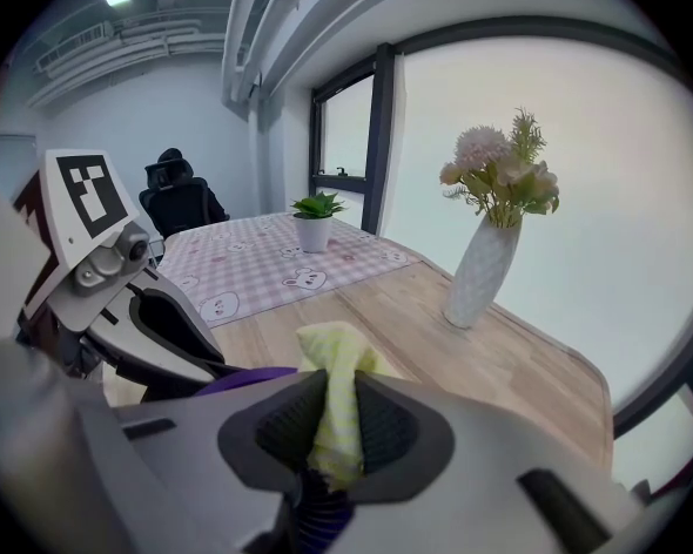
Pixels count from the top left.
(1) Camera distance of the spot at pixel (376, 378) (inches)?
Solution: 3.8in
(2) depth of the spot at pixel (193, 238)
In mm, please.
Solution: 568mm
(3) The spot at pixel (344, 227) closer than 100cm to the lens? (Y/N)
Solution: Y
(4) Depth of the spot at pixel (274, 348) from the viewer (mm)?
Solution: 222mm
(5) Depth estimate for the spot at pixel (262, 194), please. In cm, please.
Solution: 205.4cm
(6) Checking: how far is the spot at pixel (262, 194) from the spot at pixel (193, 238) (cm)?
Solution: 181.2cm
